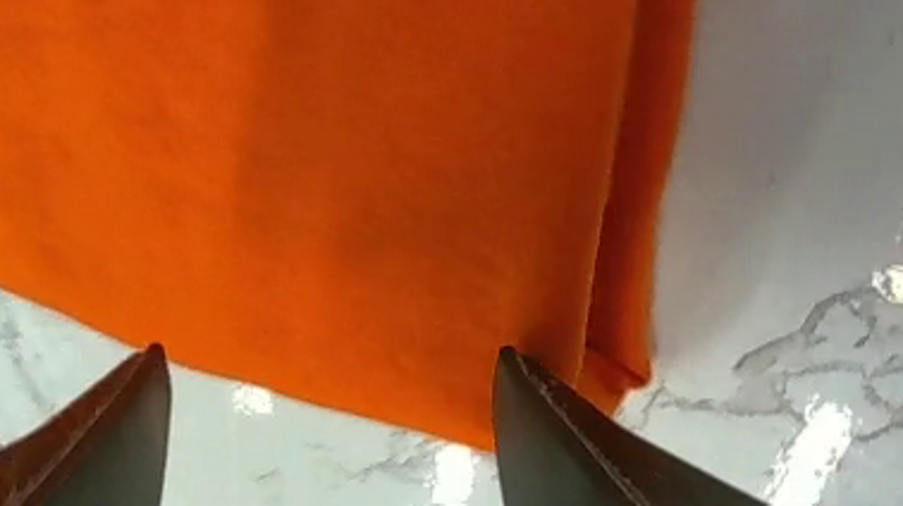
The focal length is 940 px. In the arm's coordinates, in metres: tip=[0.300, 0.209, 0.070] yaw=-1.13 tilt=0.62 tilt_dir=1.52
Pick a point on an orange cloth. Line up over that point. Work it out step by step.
Orange cloth: at (220, 13)
Going straight down, the gripper lands at: (424, 279)
Error right in the picture ≈ -0.042 m
Error up in the picture ≈ 0.043 m
Picture right, in the arm's axes = (cos(yaw), sin(yaw)) = (cos(-1.13), sin(-1.13)) = (0.427, -0.904)
Picture up, in the arm's axes = (-sin(yaw), cos(yaw)) = (0.904, 0.427)
Move = error right * picture right + error up * picture up = -0.042 * (0.427, -0.904) + 0.043 * (0.904, 0.427) = (0.021, 0.056) m
New position = tip + move = (0.300, 0.209) + (0.021, 0.056) = (0.321, 0.265) m
Distance to move = sqrt(0.021^2 + 0.056^2) = 0.060 m
Lined up to begin with (within 0.02 m)? 0.060 >= 0.02, so no
